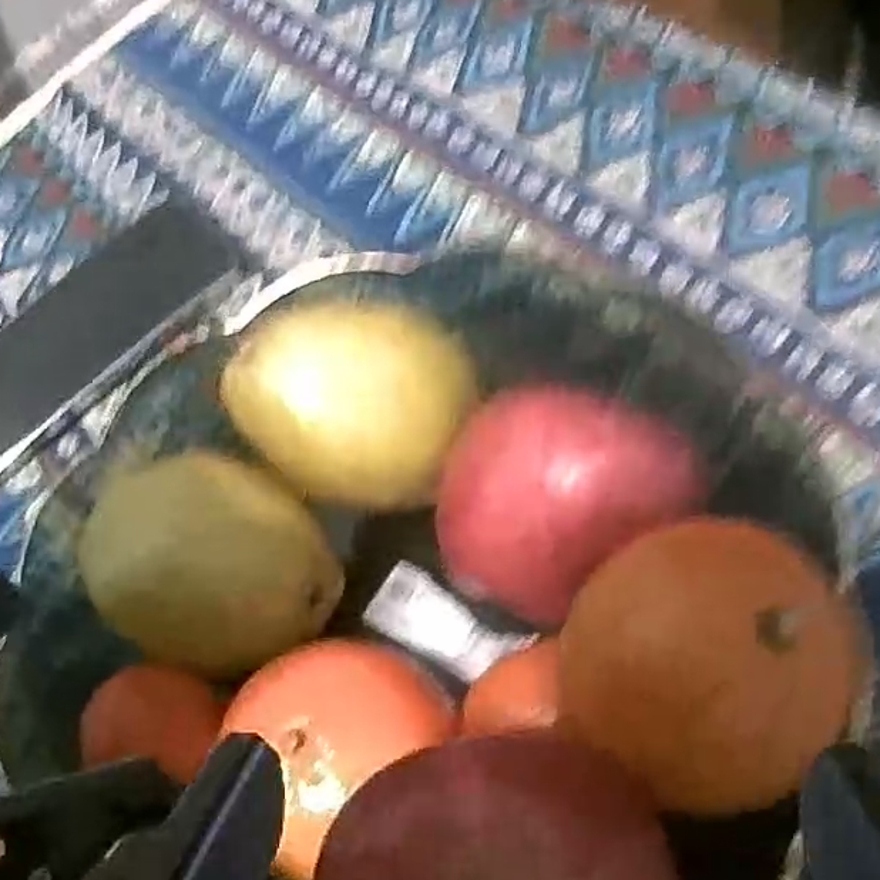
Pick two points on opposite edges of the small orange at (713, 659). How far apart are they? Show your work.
Real span ≈ 5.7 cm
Edges: (628, 766), (802, 550)
Span in pixels = √((802 − 628)² + (766 − 550)²) = 277 px
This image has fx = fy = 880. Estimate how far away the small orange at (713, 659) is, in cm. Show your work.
Depth = focal length × real span ÷ span in pixels = 880 × 5.7 ÷ 277 = 18.1 cm
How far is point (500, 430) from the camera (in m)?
0.220
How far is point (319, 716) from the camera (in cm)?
20.3
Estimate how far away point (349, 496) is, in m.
0.245
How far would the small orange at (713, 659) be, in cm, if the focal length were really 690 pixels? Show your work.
Depth = focal length × real span ÷ span in pixels = 690 × 5.7 ÷ 277 = 14.2 cm
